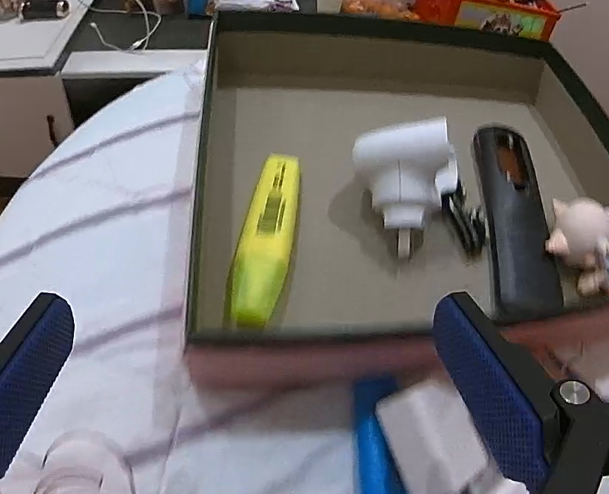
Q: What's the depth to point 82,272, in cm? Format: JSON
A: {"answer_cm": 21.9}
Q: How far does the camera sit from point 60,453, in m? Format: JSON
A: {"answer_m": 0.167}
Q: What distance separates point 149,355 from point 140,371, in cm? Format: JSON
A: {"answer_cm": 0.9}
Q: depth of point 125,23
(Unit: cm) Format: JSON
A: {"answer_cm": 89.7}
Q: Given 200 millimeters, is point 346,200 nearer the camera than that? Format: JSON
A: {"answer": false}
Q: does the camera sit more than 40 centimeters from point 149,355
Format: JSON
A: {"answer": false}
